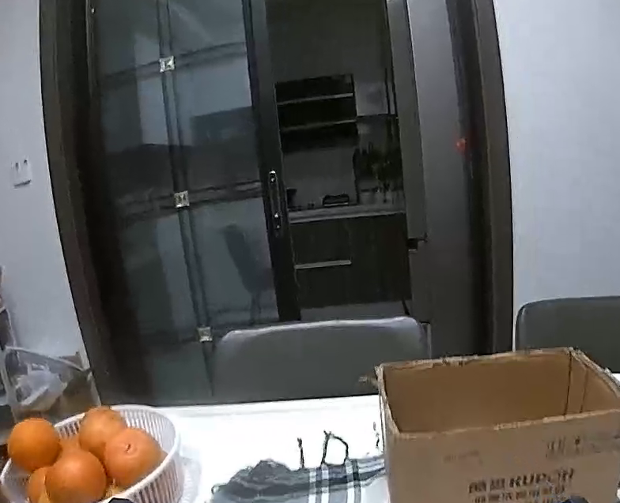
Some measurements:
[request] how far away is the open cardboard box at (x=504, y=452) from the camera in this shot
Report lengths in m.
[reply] 0.36
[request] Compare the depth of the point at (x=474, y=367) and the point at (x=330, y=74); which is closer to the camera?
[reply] point at (x=474, y=367)
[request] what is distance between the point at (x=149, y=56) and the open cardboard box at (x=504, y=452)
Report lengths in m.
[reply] 1.72
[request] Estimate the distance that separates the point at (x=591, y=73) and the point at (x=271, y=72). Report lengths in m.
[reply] 1.07
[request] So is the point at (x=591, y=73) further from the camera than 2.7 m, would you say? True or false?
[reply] False.
